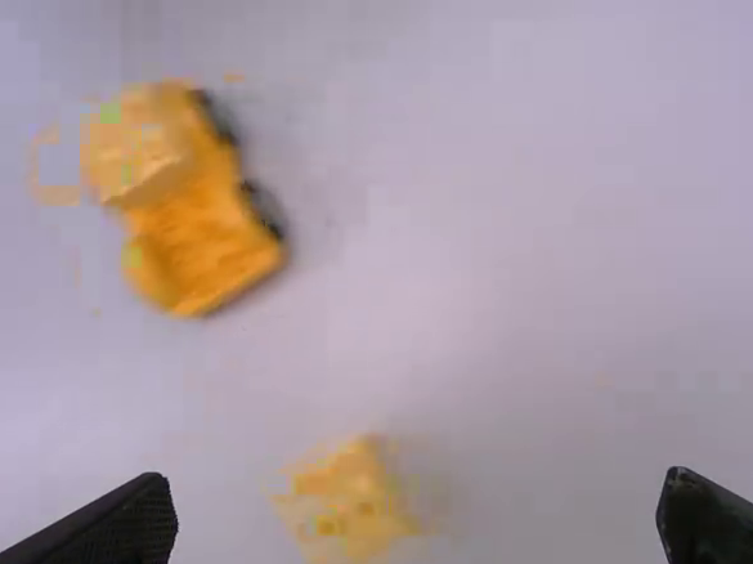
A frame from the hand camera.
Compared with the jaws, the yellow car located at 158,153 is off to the left.
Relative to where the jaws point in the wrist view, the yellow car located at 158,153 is 4 centimeters up.
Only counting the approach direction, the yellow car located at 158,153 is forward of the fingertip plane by 13 centimeters.
